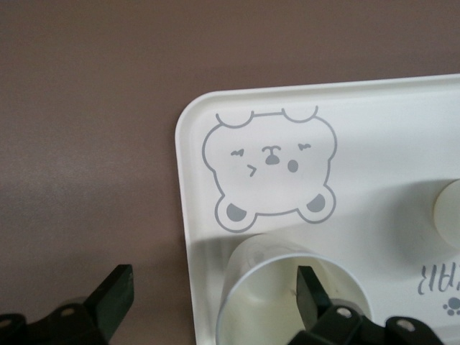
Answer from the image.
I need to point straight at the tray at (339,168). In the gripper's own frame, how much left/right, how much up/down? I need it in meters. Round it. Right: 0.09m / up: 0.06m.
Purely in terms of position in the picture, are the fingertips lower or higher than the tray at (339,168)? Lower.
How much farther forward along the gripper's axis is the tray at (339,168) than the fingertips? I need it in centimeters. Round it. 6cm.
